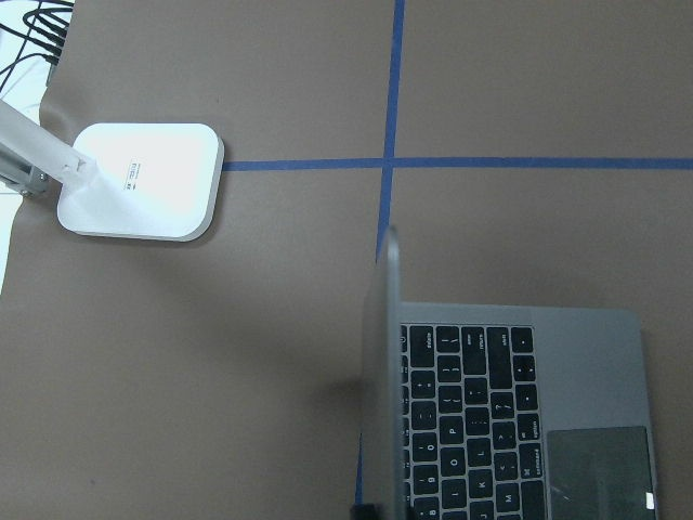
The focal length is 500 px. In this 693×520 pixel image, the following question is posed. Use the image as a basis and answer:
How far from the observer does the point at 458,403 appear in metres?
0.363

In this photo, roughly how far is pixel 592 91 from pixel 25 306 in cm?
59.3

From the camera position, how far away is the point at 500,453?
1.173 ft

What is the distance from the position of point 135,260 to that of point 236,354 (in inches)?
5.84

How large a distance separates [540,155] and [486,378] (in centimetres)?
20.8

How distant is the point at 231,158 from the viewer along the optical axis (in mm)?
512

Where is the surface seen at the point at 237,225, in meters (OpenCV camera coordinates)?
(-0.107, -0.036, 0.493)

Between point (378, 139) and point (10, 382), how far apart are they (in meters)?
0.440

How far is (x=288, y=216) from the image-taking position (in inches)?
19.04

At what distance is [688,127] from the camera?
42.6 cm

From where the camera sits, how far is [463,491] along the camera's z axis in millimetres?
348

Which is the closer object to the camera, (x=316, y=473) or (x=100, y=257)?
(x=316, y=473)

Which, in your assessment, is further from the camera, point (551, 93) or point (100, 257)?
point (100, 257)

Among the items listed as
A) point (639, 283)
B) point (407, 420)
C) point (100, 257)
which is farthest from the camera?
point (100, 257)

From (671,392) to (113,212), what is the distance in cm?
52.0

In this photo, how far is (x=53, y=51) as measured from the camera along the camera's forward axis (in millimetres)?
683

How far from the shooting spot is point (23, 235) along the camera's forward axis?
54.3 centimetres

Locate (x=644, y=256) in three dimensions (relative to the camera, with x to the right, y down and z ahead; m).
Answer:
(0.243, -0.005, 0.408)

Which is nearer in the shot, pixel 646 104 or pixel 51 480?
pixel 646 104

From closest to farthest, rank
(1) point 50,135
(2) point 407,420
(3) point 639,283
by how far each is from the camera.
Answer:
(2) point 407,420 → (3) point 639,283 → (1) point 50,135

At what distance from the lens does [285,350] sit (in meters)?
0.451

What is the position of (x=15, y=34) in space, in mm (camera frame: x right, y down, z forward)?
(-455, -314, 687)

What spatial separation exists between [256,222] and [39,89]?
17.73 inches
